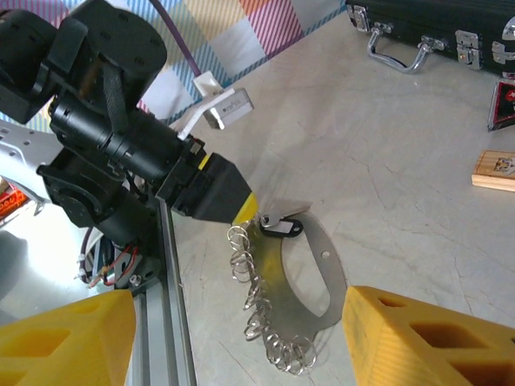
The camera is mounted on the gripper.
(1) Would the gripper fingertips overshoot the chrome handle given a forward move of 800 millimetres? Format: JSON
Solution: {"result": true}
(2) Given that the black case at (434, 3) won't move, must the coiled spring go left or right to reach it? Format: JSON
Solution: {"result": "right"}
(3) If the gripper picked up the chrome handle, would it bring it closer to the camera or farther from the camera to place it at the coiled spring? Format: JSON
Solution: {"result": "closer"}
